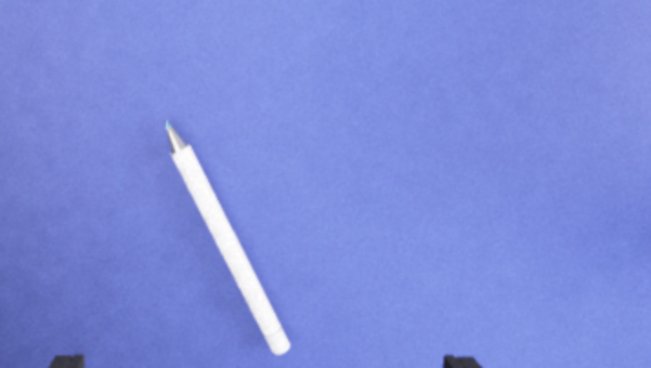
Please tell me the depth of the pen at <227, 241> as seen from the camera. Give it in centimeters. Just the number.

31.5

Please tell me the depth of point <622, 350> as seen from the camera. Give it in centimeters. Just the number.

38.9

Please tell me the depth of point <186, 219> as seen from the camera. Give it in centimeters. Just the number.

31.8

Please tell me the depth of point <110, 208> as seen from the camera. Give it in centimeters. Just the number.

30.8

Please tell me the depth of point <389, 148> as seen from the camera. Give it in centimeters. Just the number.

33.4

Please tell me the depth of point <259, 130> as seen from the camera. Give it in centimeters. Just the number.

31.7

